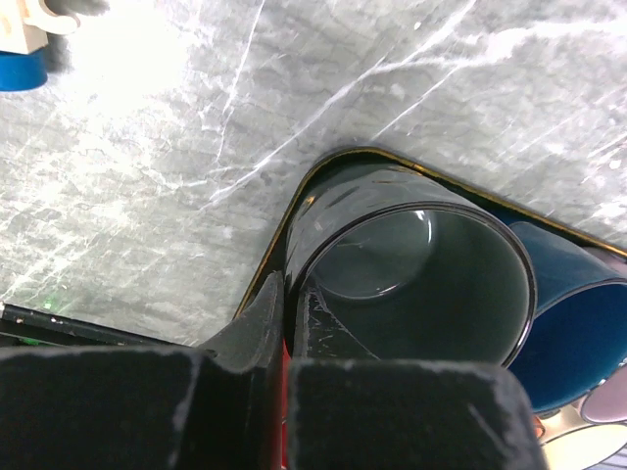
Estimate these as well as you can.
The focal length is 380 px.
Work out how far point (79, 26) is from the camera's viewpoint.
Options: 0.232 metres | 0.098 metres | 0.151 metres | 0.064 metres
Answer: 0.151 metres
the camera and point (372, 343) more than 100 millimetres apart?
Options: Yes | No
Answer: Yes
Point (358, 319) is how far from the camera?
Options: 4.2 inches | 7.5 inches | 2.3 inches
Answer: 7.5 inches
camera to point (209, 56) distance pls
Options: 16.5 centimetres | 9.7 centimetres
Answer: 16.5 centimetres
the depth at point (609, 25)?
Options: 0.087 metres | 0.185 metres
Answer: 0.185 metres
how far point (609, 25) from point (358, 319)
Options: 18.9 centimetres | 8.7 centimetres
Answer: 18.9 centimetres
